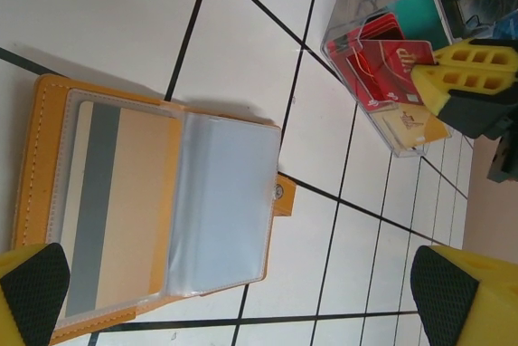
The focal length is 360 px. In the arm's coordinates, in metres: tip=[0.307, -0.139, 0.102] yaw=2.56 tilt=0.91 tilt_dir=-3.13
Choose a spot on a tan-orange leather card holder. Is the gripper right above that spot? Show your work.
Tan-orange leather card holder: pixel (46, 211)
Spot straight below the gripper: (98, 213)
Error right in the image ≈ -0.021 m
Error up in the image ≈ 0.004 m
Image right, in the arm's axes = (cos(yaw), sin(yaw)) = (cos(2.56), sin(2.56)) = (-0.836, 0.549)
Image up, in the arm's axes = (-sin(yaw), cos(yaw)) = (-0.549, -0.836)
Move = error right × image right + error up × image up = -0.021 × (-0.836, 0.549) + 0.004 × (-0.549, -0.836) = (0.015, -0.015) m
Goal = tip + move = (0.307, -0.139) + (0.015, -0.015) = (0.322, -0.154) m
Length of the move = √(0.015² + (-0.015)²) = 0.021 m
Lined up (within 0.02 m)? 0.021 ≥ 0.02, so no
